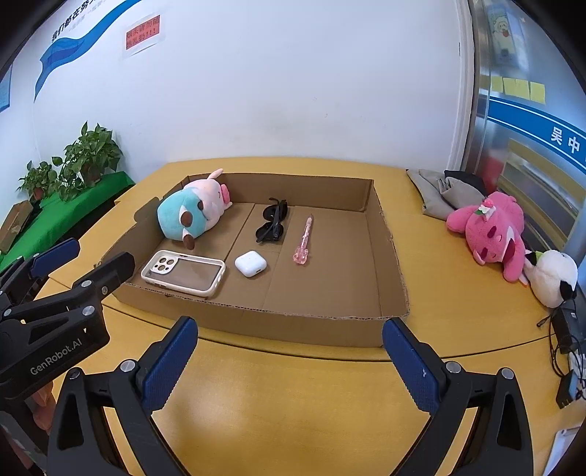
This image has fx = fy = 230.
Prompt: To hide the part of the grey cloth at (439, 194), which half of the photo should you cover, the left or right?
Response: right

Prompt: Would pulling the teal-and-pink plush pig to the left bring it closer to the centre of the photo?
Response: no

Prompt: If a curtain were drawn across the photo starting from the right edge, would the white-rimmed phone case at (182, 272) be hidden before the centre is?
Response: no

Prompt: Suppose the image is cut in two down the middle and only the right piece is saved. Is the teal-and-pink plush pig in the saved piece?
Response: no

